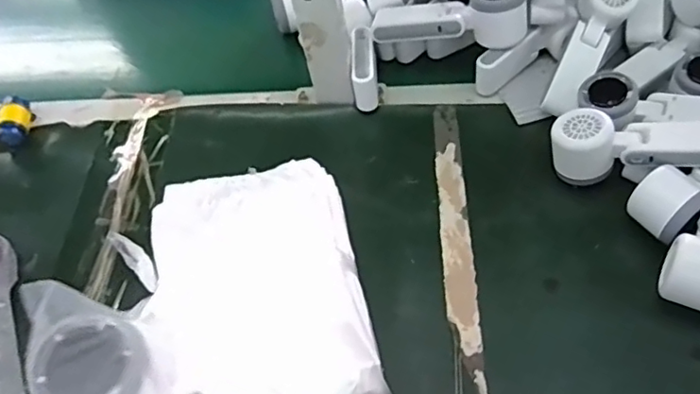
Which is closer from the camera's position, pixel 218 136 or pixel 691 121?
pixel 691 121

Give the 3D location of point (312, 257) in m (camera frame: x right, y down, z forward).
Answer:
(-0.028, 0.051, 0.476)

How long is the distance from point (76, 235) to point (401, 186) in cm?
30.0

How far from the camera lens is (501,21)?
0.60m

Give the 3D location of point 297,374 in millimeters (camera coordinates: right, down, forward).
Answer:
(-36, 127, 409)

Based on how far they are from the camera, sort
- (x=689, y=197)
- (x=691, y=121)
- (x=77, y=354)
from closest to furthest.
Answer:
(x=77, y=354), (x=689, y=197), (x=691, y=121)

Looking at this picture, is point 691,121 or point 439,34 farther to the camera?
point 439,34

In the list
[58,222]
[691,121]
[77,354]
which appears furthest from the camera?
[58,222]

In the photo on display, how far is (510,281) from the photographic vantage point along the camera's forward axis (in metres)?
0.47

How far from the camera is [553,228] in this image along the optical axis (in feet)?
1.65

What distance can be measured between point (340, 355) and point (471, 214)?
191mm

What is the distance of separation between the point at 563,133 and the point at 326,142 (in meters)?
0.24

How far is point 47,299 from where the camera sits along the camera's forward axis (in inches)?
13.15

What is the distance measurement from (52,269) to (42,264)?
1.0 cm

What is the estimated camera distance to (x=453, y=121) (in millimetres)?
600

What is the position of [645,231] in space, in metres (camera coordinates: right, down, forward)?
(0.270, 0.030, 0.475)

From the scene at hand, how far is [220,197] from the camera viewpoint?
0.52 meters

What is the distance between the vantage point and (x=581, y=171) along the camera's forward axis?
503mm

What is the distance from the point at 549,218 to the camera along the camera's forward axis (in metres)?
0.51

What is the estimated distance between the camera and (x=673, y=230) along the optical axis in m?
0.44

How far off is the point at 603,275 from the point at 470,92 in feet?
0.86

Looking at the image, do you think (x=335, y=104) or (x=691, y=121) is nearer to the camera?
(x=691, y=121)

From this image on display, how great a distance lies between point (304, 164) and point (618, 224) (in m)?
0.29
